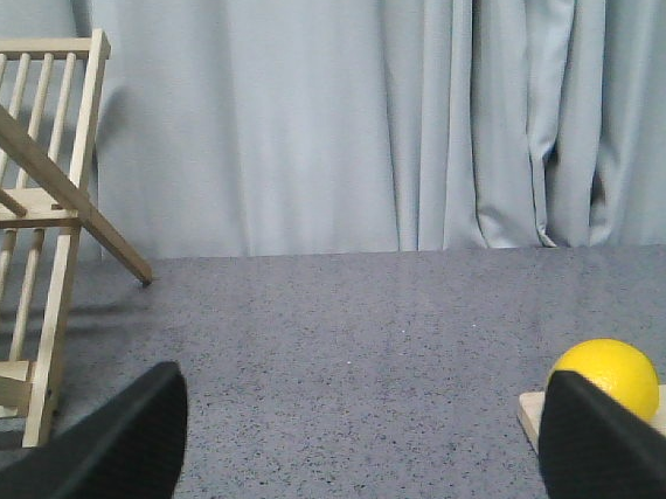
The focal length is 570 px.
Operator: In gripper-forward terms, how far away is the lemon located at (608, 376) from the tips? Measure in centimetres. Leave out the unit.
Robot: 21.7
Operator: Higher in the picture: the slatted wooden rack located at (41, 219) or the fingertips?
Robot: the slatted wooden rack located at (41, 219)
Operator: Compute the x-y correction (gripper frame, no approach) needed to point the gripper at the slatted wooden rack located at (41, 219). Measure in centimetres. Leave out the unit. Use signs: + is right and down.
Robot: -25.6, 7.4
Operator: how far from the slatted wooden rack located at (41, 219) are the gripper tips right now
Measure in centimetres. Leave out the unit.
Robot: 43.7
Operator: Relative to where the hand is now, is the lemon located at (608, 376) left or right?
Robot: right
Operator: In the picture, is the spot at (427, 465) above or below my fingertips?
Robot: below
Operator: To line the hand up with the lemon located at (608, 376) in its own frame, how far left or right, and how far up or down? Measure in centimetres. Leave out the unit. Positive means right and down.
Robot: 15.6, 13.9
